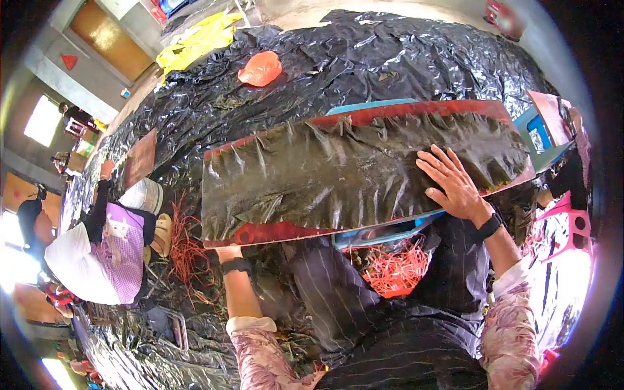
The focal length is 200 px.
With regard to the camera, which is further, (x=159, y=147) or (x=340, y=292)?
(x=159, y=147)

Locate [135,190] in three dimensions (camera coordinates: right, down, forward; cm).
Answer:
(-92.3, -1.3, 84.9)

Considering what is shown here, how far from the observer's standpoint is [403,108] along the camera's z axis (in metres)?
0.378

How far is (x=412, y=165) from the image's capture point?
0.344 m

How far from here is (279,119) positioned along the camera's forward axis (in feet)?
3.280

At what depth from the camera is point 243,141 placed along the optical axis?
0.456m

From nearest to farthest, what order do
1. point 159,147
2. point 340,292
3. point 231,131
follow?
1. point 340,292
2. point 231,131
3. point 159,147

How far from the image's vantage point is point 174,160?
109.8 cm

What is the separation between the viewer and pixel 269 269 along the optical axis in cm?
74.4

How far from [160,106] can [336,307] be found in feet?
6.195

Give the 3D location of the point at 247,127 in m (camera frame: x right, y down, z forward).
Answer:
(-0.282, -0.363, 1.039)

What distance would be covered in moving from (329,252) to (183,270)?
0.856 m

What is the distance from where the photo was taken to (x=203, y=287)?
0.828 metres

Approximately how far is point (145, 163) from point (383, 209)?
91.4cm

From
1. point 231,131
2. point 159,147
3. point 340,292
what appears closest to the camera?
point 340,292

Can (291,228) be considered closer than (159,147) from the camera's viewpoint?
Yes

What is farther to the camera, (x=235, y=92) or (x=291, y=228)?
(x=235, y=92)

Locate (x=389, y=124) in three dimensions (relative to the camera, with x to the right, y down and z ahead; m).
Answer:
(0.187, -0.141, 0.367)

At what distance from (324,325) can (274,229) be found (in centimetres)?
23.1

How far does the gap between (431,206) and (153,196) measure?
1.315 metres

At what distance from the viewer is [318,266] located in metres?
0.370

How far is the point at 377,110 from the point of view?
393 millimetres

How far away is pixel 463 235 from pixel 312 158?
0.380 metres
